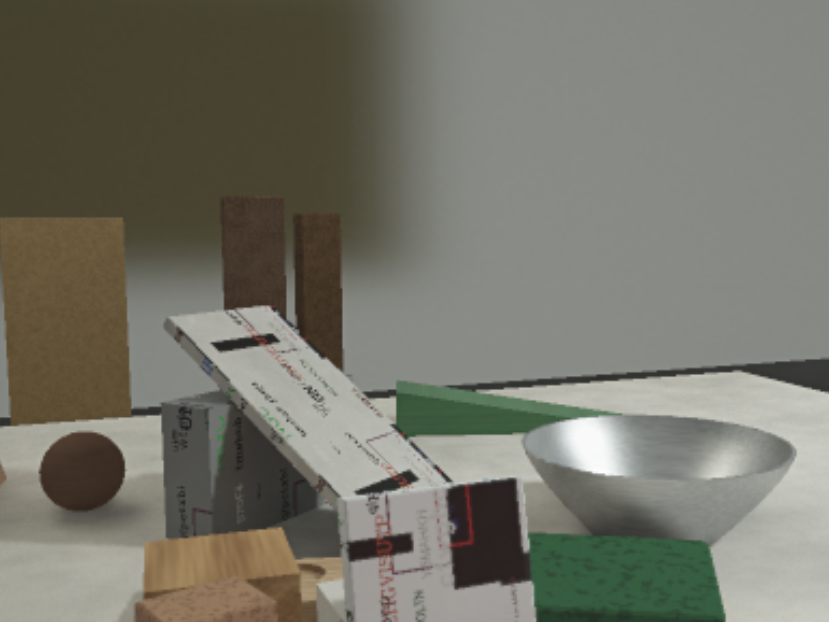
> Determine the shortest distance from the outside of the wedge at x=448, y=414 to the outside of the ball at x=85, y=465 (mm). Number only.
192
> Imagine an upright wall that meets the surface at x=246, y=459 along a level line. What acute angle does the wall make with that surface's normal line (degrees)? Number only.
90
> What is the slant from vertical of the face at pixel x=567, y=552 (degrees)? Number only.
90
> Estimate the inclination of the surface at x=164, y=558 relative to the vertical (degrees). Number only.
90
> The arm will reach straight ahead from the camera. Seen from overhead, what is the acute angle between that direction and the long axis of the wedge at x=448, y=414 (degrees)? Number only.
90
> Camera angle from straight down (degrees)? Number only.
84
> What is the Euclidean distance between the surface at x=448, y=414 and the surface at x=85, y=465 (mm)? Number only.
245
